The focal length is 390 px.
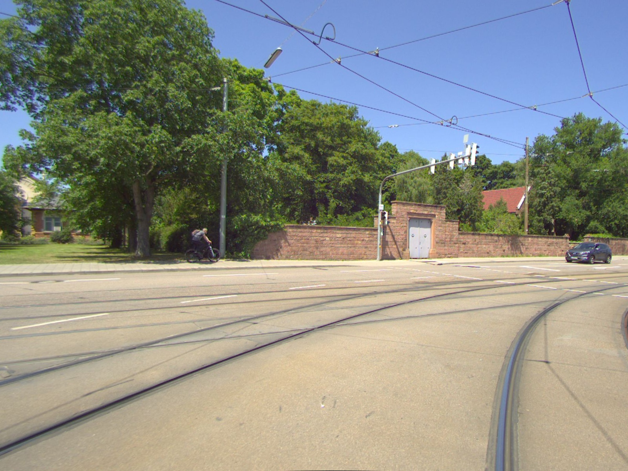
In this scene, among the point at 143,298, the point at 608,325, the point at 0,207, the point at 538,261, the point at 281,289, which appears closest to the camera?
the point at 608,325

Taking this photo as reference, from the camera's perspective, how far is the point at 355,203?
114ft

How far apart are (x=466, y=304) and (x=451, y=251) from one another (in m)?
21.6

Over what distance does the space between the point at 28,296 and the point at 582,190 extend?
70127 millimetres

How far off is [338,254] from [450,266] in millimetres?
7129

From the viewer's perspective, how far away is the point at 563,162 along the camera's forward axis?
62.8m

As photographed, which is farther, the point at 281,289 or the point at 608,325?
the point at 281,289

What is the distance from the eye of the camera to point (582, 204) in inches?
2147

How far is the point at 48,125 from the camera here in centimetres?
1633

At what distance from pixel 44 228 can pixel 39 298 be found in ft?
184

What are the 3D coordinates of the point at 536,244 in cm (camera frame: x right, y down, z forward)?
(2083, 82, 3504)

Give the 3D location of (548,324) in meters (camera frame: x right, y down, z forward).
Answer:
(4.31, 1.57, 6.84)

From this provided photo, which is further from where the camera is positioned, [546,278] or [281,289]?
[546,278]

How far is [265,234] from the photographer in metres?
22.2

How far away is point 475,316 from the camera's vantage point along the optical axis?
7.63 meters

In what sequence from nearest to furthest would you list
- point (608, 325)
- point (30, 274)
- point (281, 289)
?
point (608, 325) → point (281, 289) → point (30, 274)

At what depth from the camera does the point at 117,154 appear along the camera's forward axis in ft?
58.1

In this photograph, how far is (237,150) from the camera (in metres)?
20.6

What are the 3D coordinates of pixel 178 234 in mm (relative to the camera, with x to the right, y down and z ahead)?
(-10348, -106, 30279)

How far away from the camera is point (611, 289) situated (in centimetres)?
1221

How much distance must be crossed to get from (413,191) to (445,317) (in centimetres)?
5491

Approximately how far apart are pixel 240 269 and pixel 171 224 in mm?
21258

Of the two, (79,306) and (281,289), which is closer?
(79,306)
